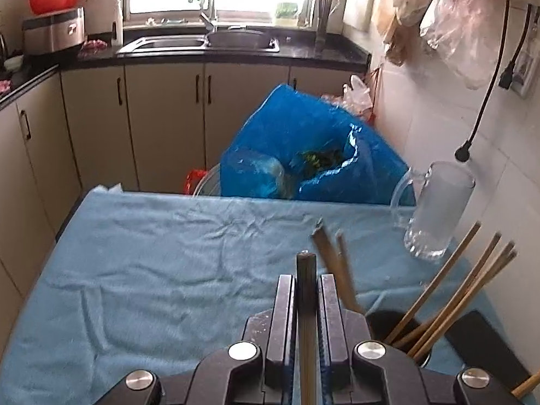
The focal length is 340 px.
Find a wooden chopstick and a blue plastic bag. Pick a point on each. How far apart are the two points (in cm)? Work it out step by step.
Wooden chopstick: pixel (463, 245), depth ≈ 30.8 cm
Blue plastic bag: pixel (265, 159), depth ≈ 82.4 cm
Difference in the image plane ≈ 29.5 cm
Depth difference = 82.4 - 30.8 = 51.6 cm
Total distance = sqrt(difference in the image plane^2 + depth difference^2) = sqrt(29.5^2 + 51.6^2) = 59.4 cm
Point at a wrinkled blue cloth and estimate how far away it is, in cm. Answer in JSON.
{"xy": [153, 282], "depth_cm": 43.2}
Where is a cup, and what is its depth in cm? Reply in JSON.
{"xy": [445, 186], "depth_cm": 47.7}
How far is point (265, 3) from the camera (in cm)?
173.8
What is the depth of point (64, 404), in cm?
25.1
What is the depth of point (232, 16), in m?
1.747
